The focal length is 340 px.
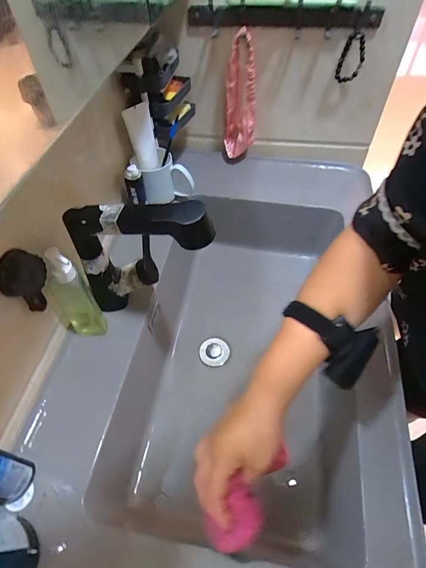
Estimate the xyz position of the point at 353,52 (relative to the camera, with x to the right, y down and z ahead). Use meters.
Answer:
(0.244, -0.403, 0.594)

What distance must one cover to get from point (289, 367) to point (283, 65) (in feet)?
1.92

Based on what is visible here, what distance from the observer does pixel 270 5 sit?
0.55 metres

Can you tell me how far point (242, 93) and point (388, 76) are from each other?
0.889 ft

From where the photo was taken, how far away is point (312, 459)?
1.770 feet

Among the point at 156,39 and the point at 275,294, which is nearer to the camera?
the point at 156,39

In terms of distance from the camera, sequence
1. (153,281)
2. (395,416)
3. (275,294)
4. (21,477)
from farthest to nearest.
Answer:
(275,294)
(153,281)
(395,416)
(21,477)

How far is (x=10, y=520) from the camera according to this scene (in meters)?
0.36

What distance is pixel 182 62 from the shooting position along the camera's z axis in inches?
25.07

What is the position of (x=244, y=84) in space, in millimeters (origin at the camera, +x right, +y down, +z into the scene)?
(60, -381, 652)

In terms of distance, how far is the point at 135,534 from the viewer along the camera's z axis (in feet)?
1.26

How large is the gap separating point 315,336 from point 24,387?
15.23 inches

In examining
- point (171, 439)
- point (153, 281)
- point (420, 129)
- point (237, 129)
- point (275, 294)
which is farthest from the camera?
point (171, 439)

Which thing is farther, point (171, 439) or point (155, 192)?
point (171, 439)

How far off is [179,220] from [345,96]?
502 mm

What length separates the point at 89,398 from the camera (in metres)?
0.54

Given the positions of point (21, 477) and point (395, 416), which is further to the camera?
point (395, 416)

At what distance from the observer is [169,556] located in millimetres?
375

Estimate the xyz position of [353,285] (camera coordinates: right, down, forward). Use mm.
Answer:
(147, 2, 357)

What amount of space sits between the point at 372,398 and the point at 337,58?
0.59 m

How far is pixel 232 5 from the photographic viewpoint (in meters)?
0.55

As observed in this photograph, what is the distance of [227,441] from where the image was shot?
344 millimetres

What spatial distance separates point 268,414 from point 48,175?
0.62 m
